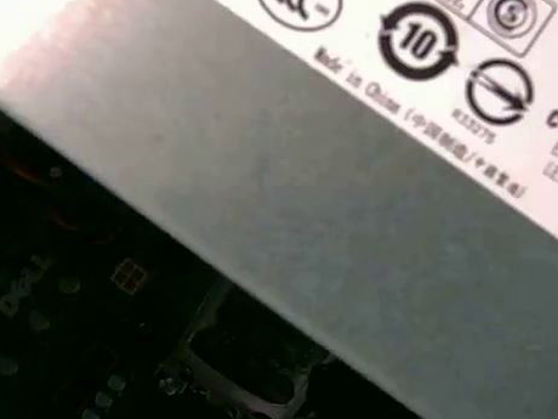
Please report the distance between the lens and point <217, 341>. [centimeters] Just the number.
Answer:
18.4
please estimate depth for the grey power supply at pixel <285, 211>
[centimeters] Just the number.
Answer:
4.1
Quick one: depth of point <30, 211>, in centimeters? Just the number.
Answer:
18.8
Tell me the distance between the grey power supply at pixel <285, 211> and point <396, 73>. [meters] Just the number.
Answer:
0.015
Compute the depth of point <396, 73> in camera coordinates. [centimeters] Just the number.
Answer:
4.1
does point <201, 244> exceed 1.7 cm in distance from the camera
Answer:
yep
